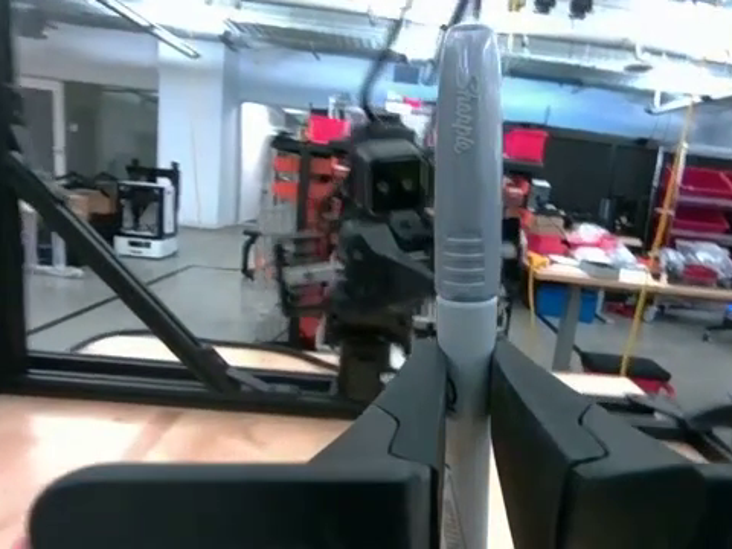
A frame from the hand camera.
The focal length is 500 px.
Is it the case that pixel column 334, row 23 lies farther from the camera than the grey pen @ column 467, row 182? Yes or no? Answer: Yes
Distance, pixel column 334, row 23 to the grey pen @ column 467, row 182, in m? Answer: 5.061 m
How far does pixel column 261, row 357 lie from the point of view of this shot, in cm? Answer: 64.2 cm
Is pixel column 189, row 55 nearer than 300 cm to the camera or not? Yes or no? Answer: No
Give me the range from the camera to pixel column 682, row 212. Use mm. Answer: 3749 mm
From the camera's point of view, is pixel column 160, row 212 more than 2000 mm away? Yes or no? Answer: Yes
